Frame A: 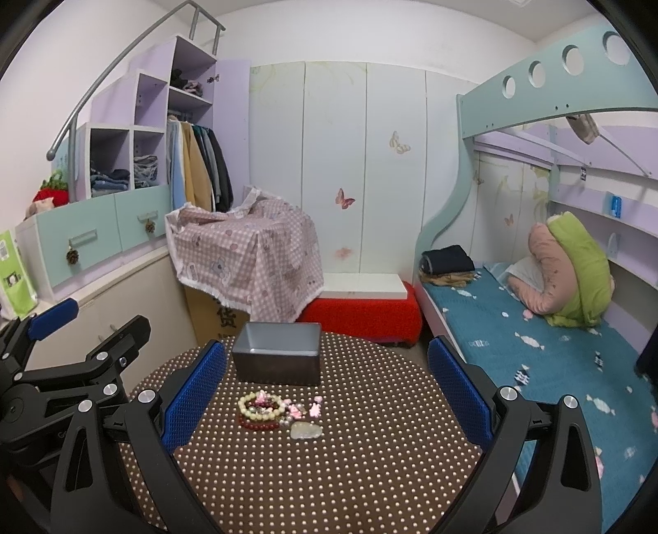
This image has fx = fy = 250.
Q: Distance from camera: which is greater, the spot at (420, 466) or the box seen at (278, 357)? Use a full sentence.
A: Of the two, the spot at (420, 466) and the box seen at (278, 357), the farther is the box seen at (278, 357).
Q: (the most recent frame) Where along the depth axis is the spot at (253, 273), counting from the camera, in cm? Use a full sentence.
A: Relative to the camera, the spot at (253, 273) sits at a depth of 97.4 centimetres.
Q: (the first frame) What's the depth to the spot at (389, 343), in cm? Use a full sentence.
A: Seen from the camera, the spot at (389, 343) lies at a depth of 158.1 centimetres.
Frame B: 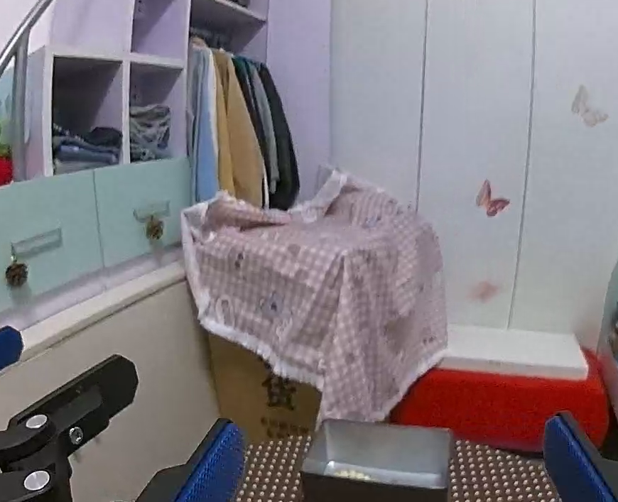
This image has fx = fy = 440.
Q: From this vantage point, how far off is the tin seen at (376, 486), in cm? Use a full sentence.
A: The distance between the lens and the tin seen at (376, 486) is 35.5 centimetres.
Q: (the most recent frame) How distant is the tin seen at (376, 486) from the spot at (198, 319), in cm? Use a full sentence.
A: The segment joining the spot at (198, 319) and the tin seen at (376, 486) has a length of 91.6 centimetres.
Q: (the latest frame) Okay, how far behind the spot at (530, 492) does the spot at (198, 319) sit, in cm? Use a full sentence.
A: The range offset of the spot at (198, 319) beyond the spot at (530, 492) is 81.4 centimetres.
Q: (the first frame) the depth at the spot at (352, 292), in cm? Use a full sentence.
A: The distance from the camera to the spot at (352, 292) is 147.3 centimetres.
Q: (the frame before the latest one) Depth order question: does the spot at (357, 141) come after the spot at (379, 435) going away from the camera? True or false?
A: true
